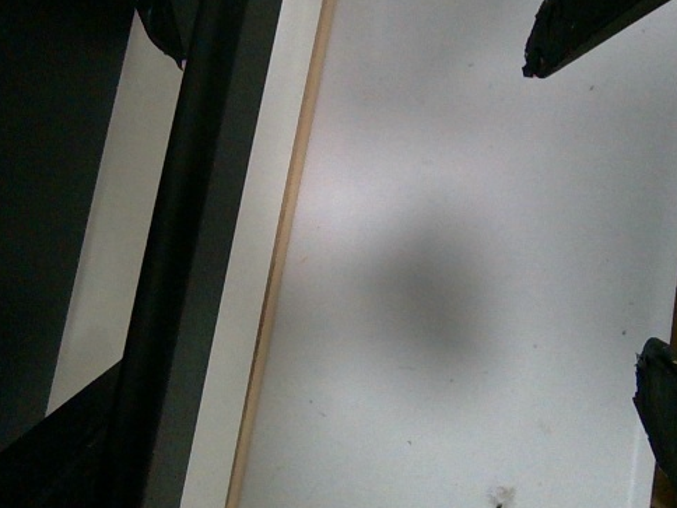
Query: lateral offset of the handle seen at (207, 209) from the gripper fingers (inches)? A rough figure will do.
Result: Left: 1 inch
